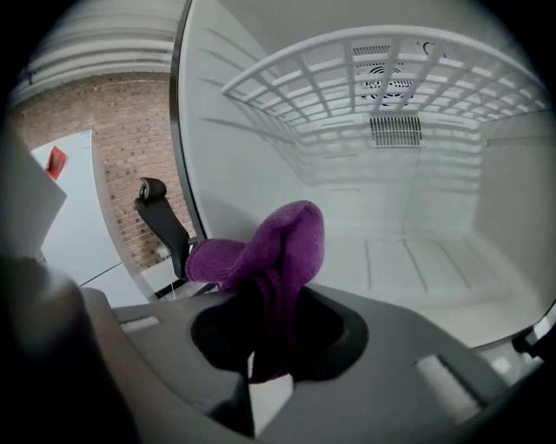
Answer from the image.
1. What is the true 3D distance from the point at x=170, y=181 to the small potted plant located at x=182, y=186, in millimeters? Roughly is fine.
Not found.
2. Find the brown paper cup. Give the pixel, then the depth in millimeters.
Can't see any brown paper cup.
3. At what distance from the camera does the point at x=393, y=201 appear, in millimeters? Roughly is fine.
177
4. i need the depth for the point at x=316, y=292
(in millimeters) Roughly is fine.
80
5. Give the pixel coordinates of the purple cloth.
x=278, y=252
